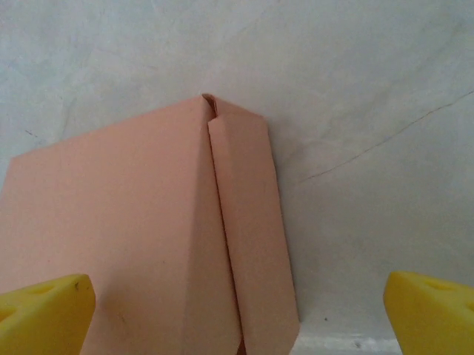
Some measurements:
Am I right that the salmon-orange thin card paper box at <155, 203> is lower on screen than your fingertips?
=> No.
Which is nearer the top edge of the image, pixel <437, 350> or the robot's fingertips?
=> The robot's fingertips.
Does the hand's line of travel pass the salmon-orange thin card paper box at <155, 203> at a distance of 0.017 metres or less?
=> No.
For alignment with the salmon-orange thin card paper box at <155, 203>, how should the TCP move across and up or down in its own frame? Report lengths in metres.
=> left by 0.028; up by 0.021
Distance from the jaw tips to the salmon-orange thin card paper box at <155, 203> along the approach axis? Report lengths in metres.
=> 0.017
